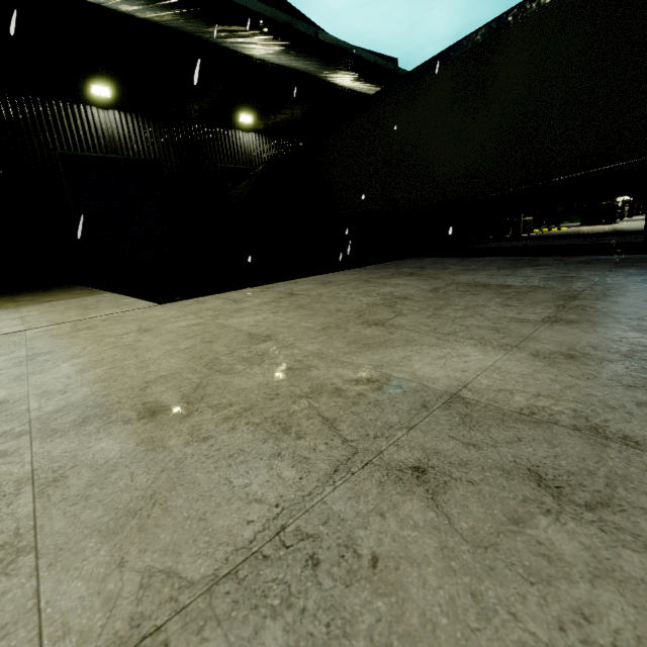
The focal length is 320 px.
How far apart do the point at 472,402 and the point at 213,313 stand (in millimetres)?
2602

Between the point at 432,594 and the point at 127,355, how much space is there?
2144 mm

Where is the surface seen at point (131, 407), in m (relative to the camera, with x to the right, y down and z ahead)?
(-0.82, 0.36, 1.38)

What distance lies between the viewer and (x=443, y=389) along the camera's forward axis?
131 cm

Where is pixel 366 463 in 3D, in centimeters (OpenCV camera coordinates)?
(12, 40, 93)

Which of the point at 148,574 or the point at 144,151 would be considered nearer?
the point at 148,574

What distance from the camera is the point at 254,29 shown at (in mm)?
7961

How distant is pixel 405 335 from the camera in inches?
79.8

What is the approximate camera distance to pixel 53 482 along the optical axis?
37.8 inches

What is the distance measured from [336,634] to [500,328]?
6.19 ft

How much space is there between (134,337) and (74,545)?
6.80ft

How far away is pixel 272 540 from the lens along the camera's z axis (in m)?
0.71

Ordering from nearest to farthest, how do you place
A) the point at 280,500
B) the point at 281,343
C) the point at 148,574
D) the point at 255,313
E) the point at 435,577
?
the point at 435,577 → the point at 148,574 → the point at 280,500 → the point at 281,343 → the point at 255,313

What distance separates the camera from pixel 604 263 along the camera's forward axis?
4.20 m

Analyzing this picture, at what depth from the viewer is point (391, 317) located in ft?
8.07

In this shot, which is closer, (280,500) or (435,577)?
(435,577)

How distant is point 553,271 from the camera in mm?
3922

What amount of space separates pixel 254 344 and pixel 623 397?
1.80 m

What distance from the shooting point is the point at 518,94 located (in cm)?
534

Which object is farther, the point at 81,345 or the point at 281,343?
the point at 81,345

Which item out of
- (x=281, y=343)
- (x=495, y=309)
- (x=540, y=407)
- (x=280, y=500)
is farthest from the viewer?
(x=495, y=309)

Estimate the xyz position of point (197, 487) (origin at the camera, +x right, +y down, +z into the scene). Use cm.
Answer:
(-35, 45, 89)

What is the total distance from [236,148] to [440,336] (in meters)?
13.9
